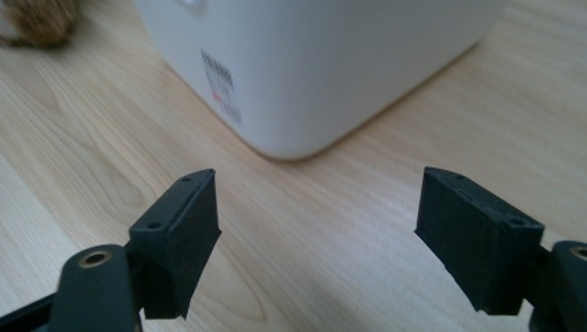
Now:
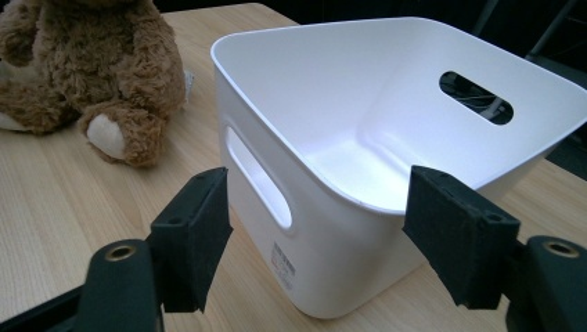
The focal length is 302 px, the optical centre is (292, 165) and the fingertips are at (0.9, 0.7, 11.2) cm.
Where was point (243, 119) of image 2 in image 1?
out of view
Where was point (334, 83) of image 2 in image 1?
out of view
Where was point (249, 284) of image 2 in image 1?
[200, 143]
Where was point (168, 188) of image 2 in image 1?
[88, 64]
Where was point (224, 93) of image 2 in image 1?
out of view
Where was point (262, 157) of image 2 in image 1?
out of view
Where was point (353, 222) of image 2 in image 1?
out of view
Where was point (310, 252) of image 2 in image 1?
[240, 27]
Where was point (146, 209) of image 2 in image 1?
[62, 90]
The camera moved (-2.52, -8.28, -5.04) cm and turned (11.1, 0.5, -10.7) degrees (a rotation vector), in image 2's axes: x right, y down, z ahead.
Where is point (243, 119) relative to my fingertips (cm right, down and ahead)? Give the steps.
Same point in image 1: out of view, so can't triangulate
Estimated depth ≈ 19.4 cm
Right of the camera = (x - centre x) * depth / focal length = (243 - 292) * 19.4 / 302 = -3.1 cm
Down from the camera = (y - centre y) * depth / focal length = (119 - 165) * 19.4 / 302 = -3.0 cm
Offset = (right, down, depth) - fingertips = (-3.1, -3.0, 19.4) - (0.9, 0.7, 11.2) = (-4.0, -3.7, 8.2) cm
Between the fingers? no
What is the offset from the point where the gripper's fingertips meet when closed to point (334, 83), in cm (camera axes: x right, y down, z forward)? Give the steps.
Same point in image 1: out of view, so can't triangulate
Estimated depth ≈ 32.8 cm
Right of the camera = (x - centre x) * depth / focal length = (334 - 292) * 32.8 / 302 = 4.6 cm
Down from the camera = (y - centre y) * depth / focal length = (83 - 165) * 32.8 / 302 = -8.9 cm
Offset = (right, down, depth) - fingertips = (4.6, -8.9, 32.8) - (0.9, 0.7, 11.2) = (3.7, -9.6, 21.6) cm
Between the fingers? no
